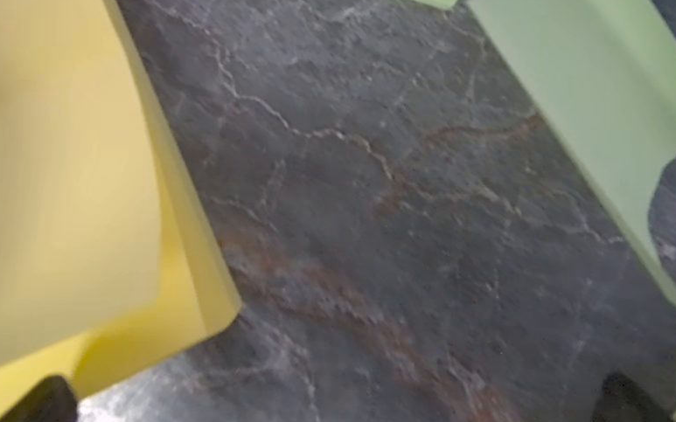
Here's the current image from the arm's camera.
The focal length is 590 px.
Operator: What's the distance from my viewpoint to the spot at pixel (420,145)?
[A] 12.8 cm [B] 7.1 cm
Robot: A
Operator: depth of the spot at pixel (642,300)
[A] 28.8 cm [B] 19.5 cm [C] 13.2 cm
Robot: C
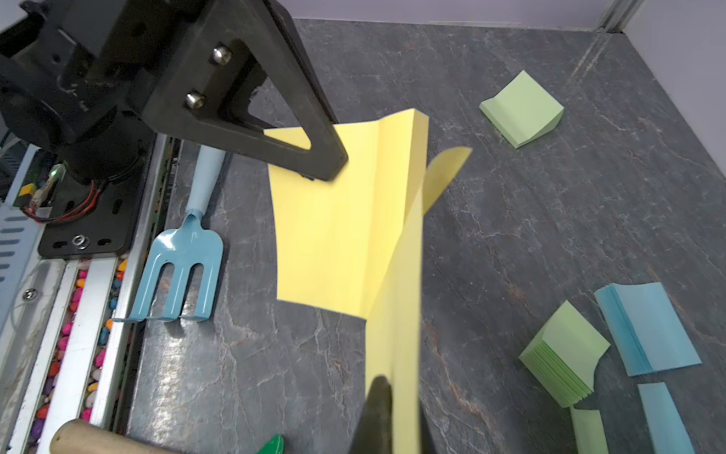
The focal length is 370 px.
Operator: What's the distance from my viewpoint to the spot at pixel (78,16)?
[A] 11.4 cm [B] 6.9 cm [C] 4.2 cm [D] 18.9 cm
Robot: A
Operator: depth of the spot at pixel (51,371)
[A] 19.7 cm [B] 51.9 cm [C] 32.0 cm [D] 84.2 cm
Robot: C
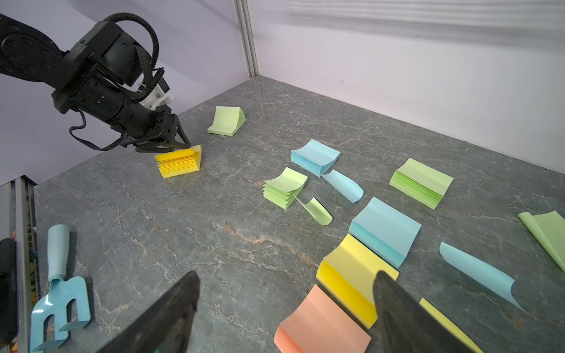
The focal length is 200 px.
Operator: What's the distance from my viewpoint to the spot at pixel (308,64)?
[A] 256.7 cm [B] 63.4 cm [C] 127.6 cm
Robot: B
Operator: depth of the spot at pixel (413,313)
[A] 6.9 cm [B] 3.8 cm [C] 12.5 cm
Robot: A
